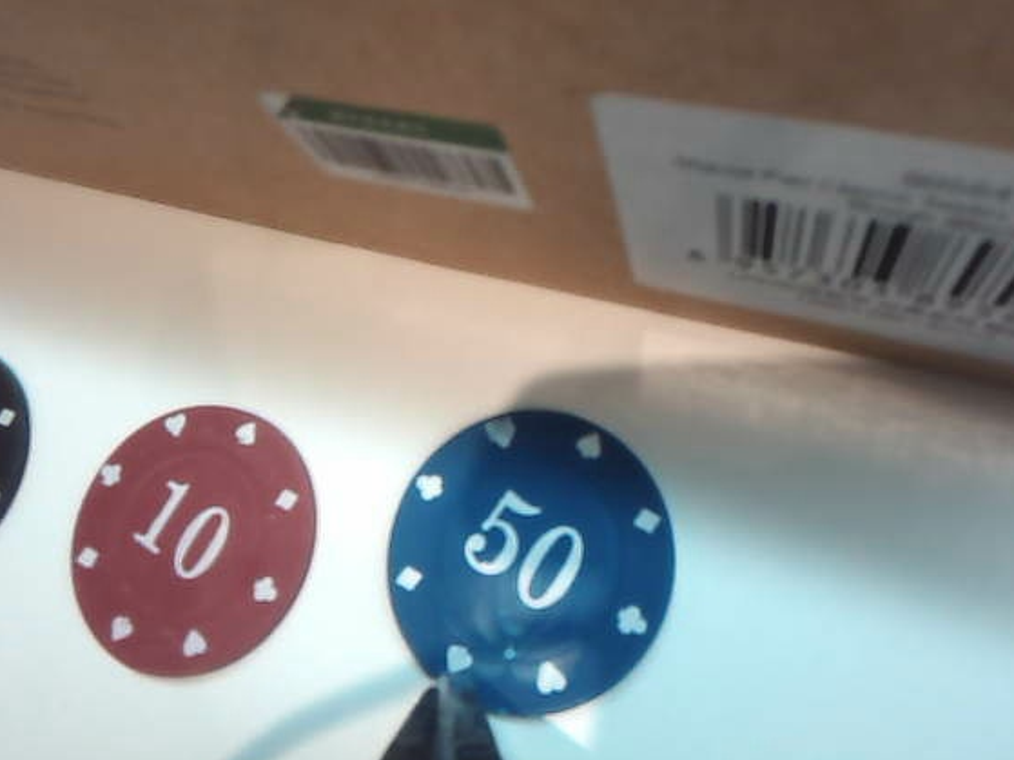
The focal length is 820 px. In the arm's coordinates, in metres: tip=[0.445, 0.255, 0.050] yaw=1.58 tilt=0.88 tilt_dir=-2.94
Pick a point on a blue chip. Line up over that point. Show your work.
Blue chip: at (532, 561)
Where the gripper would land: (476, 686)
Gap right in the image ≈ 0.007 m
Gap up in the image ≈ 0.015 m
Image right, in the arm's axes = (cos(yaw), sin(yaw)) = (cos(1.58), sin(1.58)) = (-0.009, 1.000)
Image up, in the arm's axes = (-sin(yaw), cos(yaw)) = (-1.000, -0.009)
Move = gap right * image right + gap up * image up = 0.007 * (-0.009, 1.000) + 0.015 * (-1.000, -0.009) = (-0.015, 0.007) m
Goal = tip + move = (0.445, 0.255) + (-0.015, 0.007) = (0.430, 0.262) m
Distance to move = sqrt((-0.015)^2 + 0.007^2) = 0.017 m
Lined up to begin with (within 0.02 m)? 0.017 < 0.02, so yes
